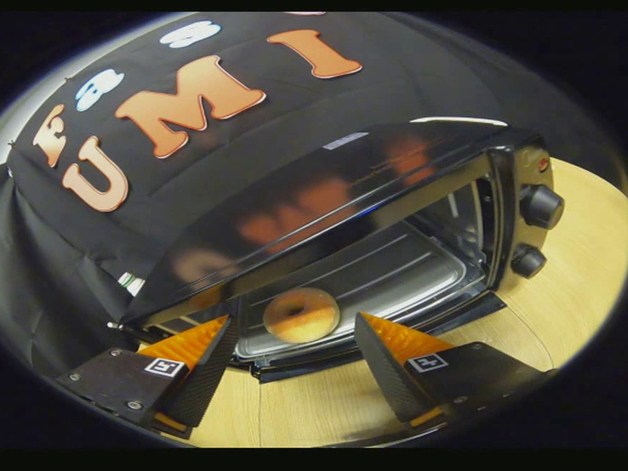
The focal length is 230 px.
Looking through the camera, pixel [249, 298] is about 12.0 in away.
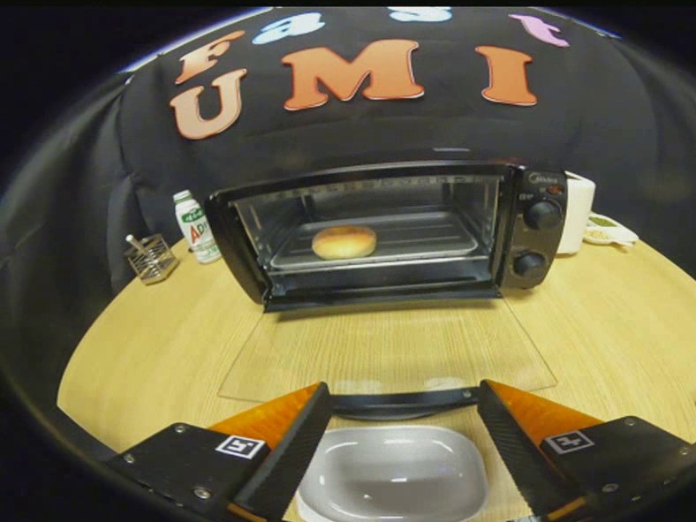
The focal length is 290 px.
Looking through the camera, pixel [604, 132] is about 22.2 in away.
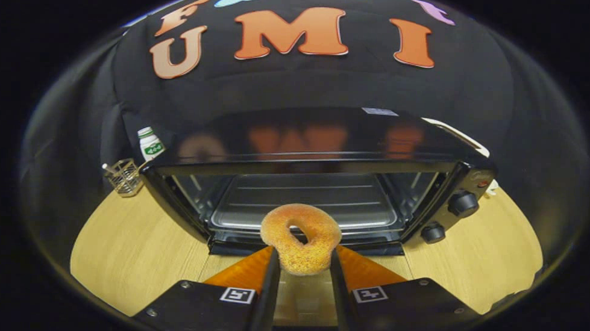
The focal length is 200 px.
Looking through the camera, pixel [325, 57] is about 23.8 in away.
